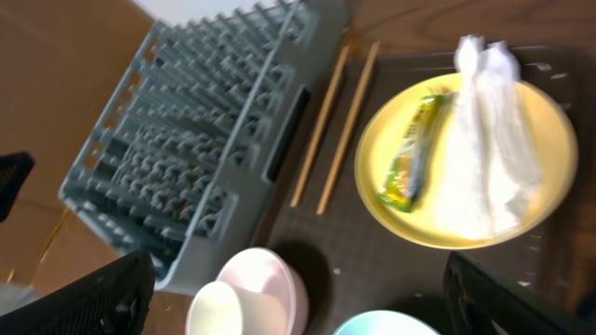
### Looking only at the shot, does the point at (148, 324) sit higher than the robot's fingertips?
no

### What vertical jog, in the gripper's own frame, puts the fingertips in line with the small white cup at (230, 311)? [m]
0.173 m down

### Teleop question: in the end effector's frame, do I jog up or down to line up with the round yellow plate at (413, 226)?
down

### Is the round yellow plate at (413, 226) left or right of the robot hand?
right

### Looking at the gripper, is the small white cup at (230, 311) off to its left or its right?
left

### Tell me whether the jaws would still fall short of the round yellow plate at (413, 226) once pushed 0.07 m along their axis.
yes

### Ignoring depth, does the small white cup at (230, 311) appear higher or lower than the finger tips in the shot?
lower

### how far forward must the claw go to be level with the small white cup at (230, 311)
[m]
0.131 m

